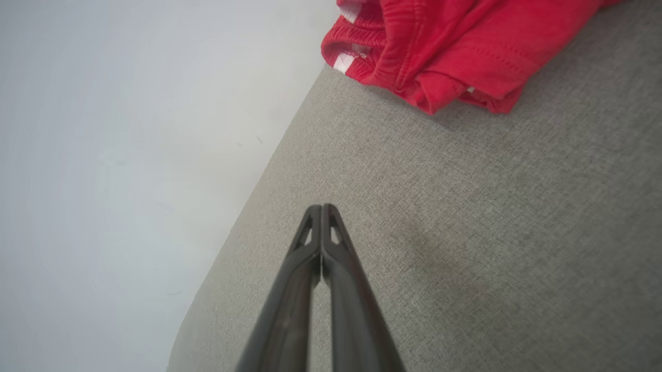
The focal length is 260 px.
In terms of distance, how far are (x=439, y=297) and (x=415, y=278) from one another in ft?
0.050

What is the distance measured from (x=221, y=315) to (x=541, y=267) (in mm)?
323

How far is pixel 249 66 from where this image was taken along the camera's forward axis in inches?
18.18

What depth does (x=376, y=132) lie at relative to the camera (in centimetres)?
20.8

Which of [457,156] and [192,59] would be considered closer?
[457,156]

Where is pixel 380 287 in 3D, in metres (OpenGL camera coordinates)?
(0.030, -0.061, -0.152)

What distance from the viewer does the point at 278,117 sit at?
516 millimetres

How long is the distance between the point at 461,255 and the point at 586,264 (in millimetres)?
46

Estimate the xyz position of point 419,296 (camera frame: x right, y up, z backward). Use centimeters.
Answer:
(4.6, -5.8, -13.2)

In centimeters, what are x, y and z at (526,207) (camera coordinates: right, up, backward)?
(8.6, -1.0, -10.9)

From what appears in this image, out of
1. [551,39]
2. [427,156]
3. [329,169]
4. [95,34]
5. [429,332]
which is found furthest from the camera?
[95,34]

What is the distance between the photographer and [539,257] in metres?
0.100

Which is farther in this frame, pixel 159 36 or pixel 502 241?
pixel 159 36

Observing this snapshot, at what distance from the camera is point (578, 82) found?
0.110 meters

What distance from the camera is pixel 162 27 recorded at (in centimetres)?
39.6

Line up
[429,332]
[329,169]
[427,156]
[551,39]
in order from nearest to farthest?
1. [551,39]
2. [429,332]
3. [427,156]
4. [329,169]

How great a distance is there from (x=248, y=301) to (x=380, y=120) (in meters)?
0.226

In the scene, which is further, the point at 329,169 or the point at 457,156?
the point at 329,169

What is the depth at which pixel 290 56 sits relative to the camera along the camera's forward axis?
0.470 m

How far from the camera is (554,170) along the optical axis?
0.106 metres

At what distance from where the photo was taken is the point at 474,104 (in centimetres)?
14.3

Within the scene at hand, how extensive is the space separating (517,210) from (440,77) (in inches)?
2.72

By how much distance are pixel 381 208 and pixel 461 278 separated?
66 mm
